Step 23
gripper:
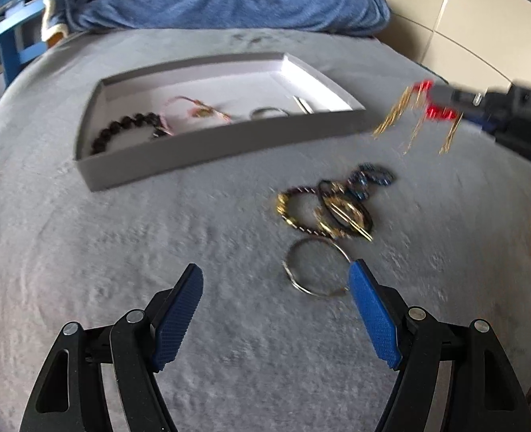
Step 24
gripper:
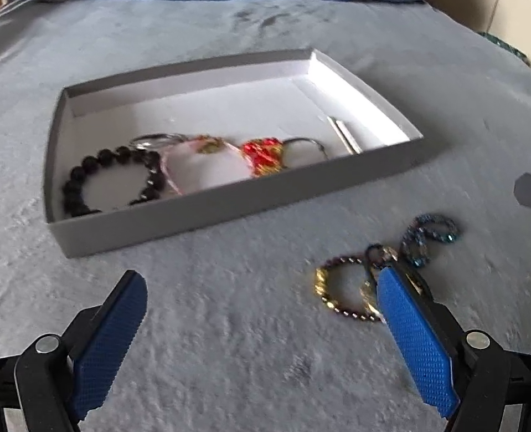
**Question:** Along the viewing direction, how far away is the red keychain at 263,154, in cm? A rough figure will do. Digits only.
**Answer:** 25

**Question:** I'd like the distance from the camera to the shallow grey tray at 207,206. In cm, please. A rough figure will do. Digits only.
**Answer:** 21

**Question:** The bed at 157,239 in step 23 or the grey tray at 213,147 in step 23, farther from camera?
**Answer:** grey tray

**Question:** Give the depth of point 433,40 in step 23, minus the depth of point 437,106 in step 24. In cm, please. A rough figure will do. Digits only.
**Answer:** 52

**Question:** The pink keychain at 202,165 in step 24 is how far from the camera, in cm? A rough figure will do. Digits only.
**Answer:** 27

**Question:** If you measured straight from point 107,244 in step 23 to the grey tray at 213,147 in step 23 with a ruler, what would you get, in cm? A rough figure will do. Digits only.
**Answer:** 11

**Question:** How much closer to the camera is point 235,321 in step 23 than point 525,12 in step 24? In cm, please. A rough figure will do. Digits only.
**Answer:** 77

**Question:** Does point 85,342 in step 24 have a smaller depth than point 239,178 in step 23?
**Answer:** yes

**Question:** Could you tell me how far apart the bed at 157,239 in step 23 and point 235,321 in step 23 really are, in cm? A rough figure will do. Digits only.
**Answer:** 8

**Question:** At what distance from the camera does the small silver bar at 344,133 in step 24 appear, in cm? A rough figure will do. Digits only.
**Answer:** 31

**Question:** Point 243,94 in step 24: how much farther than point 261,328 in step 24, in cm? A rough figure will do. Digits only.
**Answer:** 16

